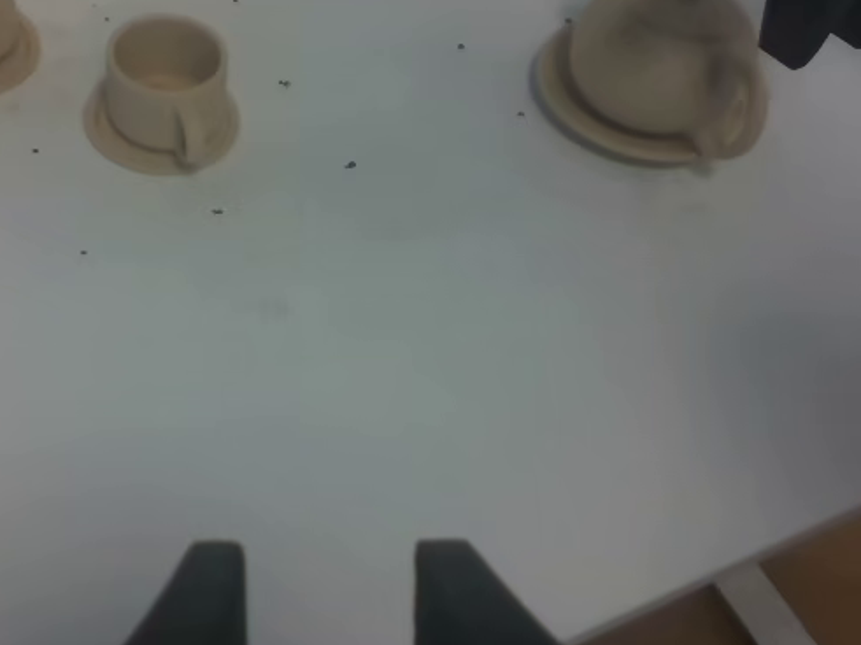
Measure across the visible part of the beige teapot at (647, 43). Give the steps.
Real size ≈ 9.3 cm
Edge pixels: (579, 17), (767, 91)
Size in the image = √((767 - 579)² + (91 - 17)²) = 202 px
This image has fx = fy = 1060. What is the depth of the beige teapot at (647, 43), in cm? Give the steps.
Distance = focal length × real size / size in the image = 1060 × 9.3 / 202 = 48.8 cm
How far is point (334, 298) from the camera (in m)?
0.439
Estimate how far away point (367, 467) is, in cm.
39.1
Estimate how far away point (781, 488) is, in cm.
40.7
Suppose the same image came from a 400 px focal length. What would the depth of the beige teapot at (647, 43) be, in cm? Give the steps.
Distance = focal length × real size / size in the image = 400 × 9.3 / 202 = 18.4 cm
